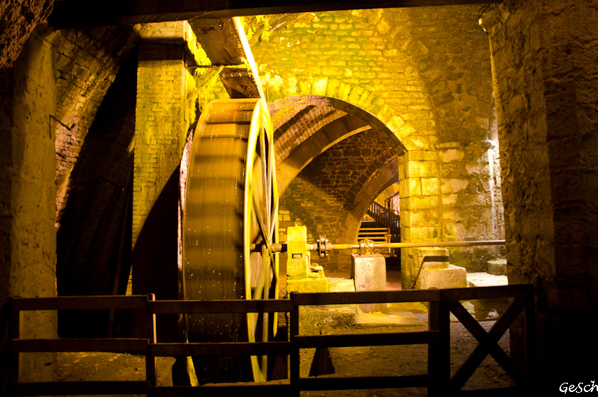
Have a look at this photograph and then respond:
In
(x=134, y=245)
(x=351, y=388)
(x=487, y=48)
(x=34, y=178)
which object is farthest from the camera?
(x=487, y=48)

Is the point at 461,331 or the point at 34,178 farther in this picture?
the point at 461,331

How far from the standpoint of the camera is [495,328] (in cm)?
212

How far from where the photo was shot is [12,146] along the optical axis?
85.0 inches

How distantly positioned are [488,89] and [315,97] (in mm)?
2857

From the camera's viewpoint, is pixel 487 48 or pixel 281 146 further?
pixel 281 146

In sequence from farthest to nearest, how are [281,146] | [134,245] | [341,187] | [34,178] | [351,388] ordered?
[341,187], [281,146], [134,245], [34,178], [351,388]

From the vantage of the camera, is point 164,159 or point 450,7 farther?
point 450,7

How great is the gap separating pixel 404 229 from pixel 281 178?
162 inches

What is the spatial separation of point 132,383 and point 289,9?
252 centimetres

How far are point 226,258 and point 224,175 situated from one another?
0.74m

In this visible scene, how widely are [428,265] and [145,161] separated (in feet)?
13.5

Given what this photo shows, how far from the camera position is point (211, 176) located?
10.5 ft

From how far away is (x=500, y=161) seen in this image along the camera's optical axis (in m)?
2.77

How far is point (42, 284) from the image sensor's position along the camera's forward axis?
2.38 metres

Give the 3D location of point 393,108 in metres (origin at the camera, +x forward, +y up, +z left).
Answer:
(5.97, 1.47, -1.55)

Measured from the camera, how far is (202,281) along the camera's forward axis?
2.93 metres

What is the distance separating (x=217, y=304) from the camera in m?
1.99

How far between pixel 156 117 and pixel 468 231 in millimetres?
4926

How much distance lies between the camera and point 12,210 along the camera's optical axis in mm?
2152

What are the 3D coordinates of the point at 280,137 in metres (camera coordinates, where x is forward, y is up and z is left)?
(9.10, 1.53, 0.46)

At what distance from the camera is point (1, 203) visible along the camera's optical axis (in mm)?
2074

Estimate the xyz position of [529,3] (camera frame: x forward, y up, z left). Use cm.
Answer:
(231, 124, -147)
